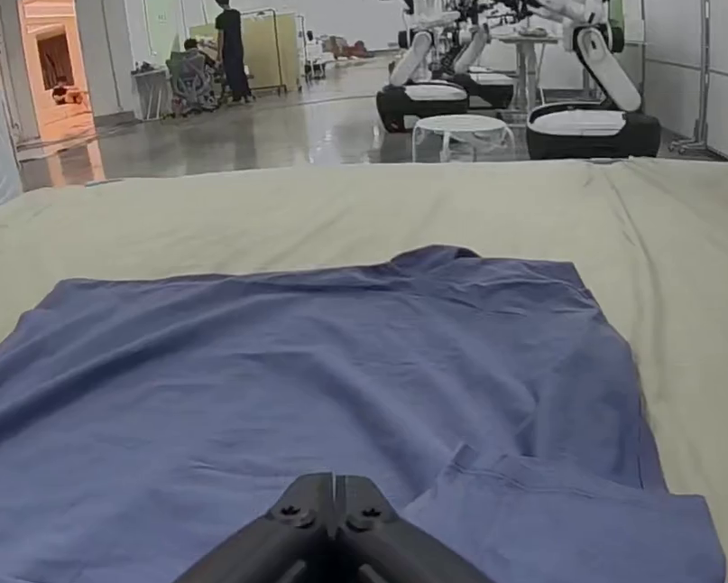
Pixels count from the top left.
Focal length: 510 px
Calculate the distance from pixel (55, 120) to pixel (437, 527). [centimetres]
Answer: 858 cm.
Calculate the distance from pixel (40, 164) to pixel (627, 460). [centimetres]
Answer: 621 cm.
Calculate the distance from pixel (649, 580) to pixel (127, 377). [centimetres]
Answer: 43 cm.
